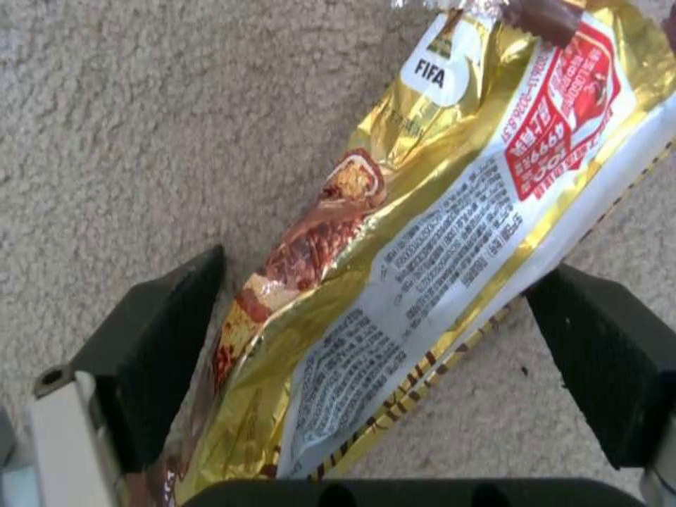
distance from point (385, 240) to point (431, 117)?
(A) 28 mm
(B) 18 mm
(A)
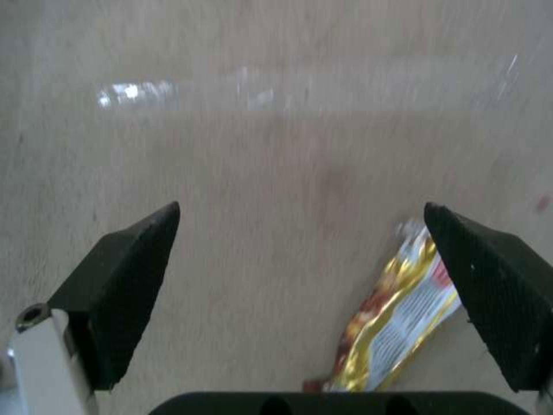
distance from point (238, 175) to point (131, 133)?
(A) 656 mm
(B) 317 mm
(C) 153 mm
(C)
